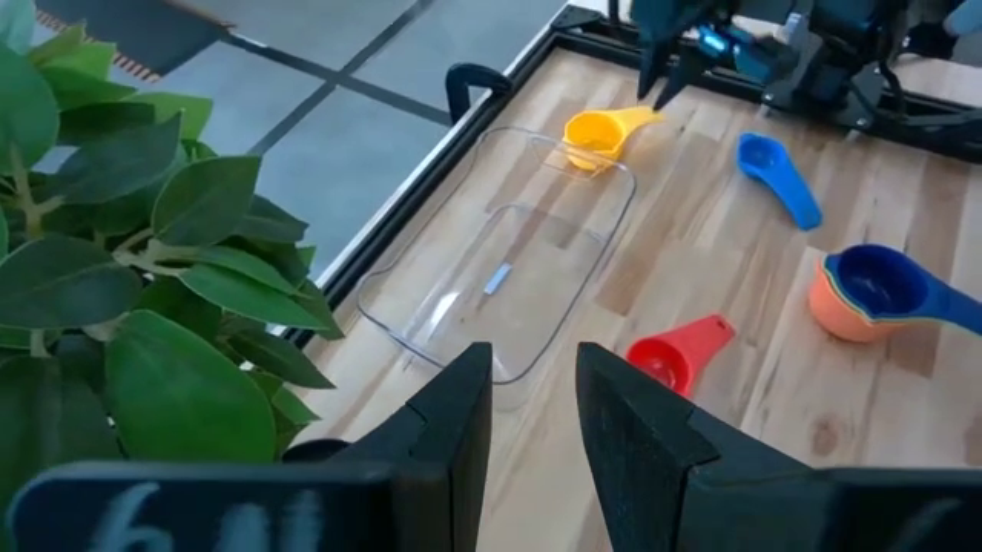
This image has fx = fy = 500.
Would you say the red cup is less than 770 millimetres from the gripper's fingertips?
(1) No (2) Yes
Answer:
(2) Yes
